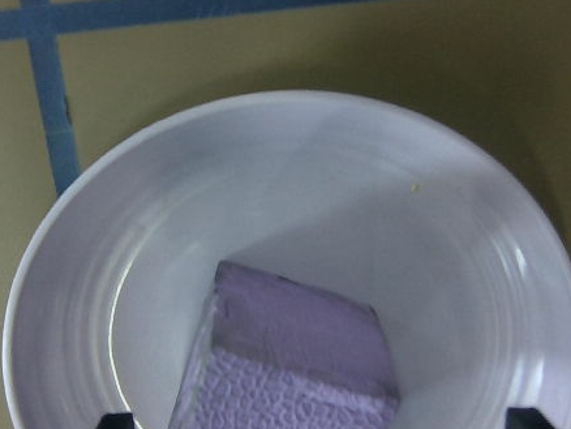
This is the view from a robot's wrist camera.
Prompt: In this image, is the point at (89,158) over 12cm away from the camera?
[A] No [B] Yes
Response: [B] Yes

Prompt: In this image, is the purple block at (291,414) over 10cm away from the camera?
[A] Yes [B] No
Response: [A] Yes

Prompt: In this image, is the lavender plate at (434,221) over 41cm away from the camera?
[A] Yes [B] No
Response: [B] No

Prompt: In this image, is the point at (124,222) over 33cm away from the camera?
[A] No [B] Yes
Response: [A] No

